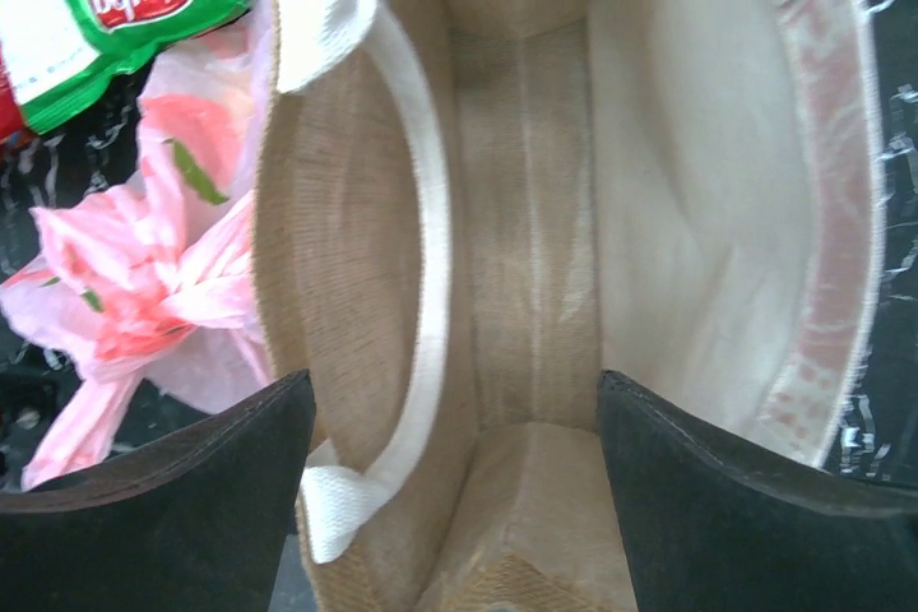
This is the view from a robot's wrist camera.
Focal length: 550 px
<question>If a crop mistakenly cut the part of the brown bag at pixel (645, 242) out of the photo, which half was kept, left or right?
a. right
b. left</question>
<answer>b</answer>
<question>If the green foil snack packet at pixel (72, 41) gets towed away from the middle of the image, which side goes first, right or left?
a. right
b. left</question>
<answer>b</answer>
